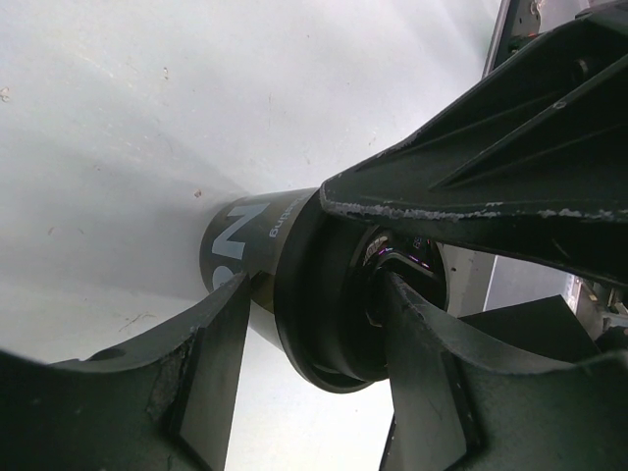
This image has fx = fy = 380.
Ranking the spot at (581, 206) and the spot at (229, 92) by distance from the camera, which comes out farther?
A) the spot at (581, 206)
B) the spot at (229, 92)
B)
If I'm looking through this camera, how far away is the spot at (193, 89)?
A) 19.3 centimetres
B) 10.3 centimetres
A)
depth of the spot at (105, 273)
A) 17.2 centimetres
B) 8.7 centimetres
A)
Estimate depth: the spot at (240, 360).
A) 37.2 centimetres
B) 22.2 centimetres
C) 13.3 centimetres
C)
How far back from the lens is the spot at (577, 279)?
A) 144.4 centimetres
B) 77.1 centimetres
B)
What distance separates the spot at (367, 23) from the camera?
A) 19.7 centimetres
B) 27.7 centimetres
B)
